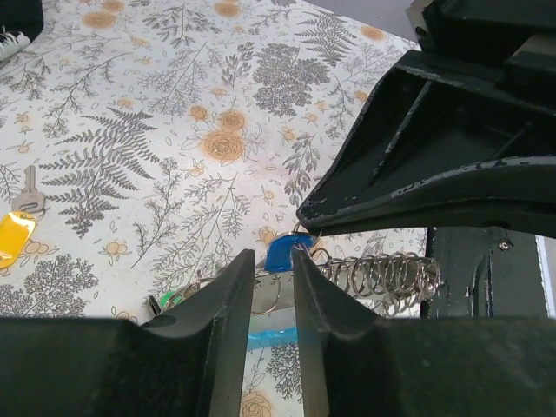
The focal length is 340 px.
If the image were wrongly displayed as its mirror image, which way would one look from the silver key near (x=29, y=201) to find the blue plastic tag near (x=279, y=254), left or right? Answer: left
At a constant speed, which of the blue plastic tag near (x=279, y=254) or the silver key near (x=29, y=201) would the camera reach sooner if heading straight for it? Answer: the blue plastic tag
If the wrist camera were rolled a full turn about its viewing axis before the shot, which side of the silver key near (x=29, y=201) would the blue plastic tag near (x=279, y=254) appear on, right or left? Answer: right
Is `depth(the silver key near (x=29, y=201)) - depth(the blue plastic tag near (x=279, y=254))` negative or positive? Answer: positive
